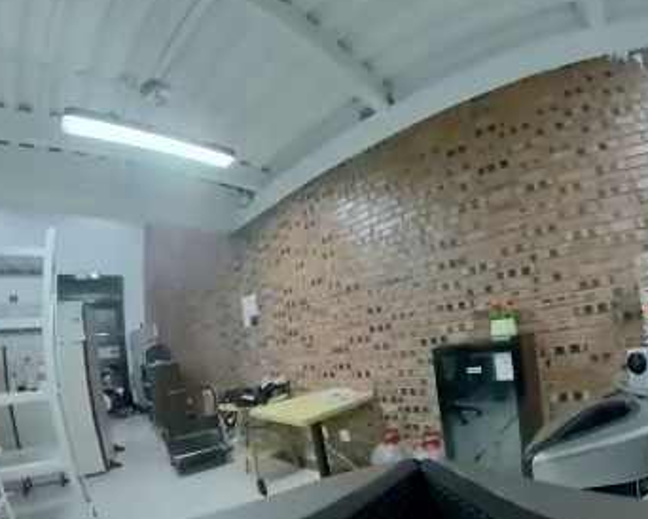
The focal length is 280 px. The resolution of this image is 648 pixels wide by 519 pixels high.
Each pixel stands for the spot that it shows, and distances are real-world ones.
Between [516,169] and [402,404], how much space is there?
61.92 inches

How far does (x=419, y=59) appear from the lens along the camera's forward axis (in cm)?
179.6

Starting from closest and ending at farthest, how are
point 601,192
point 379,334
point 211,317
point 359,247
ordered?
point 601,192
point 379,334
point 359,247
point 211,317

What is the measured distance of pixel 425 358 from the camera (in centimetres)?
153.8

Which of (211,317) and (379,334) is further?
(211,317)

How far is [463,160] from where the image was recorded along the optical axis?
1.524m

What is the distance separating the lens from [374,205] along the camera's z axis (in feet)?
6.493

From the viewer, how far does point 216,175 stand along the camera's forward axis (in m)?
2.937

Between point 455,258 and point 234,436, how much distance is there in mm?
2978

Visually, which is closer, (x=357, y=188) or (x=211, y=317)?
(x=357, y=188)

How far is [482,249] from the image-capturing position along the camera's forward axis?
4.501ft

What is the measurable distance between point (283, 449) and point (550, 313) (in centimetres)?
243.9

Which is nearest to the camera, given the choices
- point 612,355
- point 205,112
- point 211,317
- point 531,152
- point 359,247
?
point 612,355

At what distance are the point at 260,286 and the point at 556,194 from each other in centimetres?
260.2

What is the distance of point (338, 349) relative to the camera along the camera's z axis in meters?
2.074

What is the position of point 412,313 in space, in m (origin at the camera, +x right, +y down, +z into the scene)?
(0.522, 0.323, 1.647)

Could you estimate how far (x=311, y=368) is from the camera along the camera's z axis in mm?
2273

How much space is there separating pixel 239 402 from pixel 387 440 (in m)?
1.236

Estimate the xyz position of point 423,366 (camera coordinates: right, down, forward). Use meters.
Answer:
(0.569, 0.638, 1.542)

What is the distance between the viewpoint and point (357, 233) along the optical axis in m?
2.060

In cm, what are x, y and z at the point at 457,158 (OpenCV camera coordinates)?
(75.2, -63.2, 155.3)

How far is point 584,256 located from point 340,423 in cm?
200.0

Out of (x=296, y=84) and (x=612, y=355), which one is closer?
(x=612, y=355)
